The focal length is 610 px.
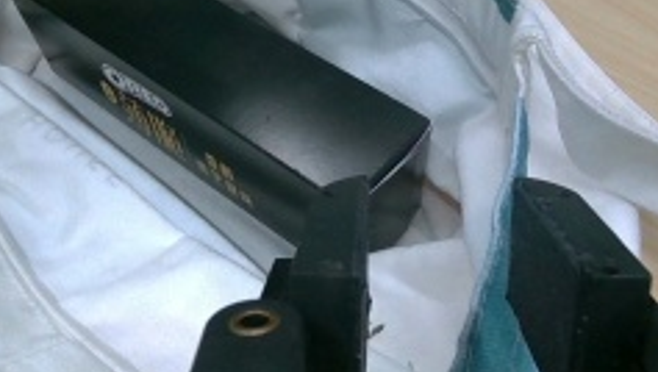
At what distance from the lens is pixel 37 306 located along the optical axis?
0.208 meters

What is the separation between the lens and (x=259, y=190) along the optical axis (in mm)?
228

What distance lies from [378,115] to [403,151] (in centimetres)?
1.8

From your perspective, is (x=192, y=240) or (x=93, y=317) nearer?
(x=93, y=317)

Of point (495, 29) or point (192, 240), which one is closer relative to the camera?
point (495, 29)

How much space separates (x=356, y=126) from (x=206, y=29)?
0.078m

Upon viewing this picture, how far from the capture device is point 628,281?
2.73 inches

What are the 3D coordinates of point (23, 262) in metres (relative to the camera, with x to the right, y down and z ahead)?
(-0.106, 0.027, 0.222)

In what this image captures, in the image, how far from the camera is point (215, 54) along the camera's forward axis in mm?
234

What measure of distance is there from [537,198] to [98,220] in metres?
0.186

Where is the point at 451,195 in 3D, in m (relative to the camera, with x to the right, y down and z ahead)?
(0.047, 0.004, 0.230)

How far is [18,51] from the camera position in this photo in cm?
30.9

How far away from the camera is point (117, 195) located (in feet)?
0.793

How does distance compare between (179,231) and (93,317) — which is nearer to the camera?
(93,317)

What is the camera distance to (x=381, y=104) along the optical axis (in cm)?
21.6

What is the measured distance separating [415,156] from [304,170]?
39 millimetres

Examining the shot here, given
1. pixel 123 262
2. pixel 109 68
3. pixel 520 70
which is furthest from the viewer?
pixel 109 68

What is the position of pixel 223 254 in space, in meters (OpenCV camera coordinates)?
(-0.038, 0.025, 0.225)

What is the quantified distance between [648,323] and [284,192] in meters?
0.155

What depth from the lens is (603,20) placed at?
332mm

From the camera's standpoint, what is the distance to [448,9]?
0.754 feet

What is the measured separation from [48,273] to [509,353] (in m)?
0.179

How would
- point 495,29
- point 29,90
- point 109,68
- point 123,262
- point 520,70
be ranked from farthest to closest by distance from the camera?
point 29,90 → point 109,68 → point 123,262 → point 495,29 → point 520,70
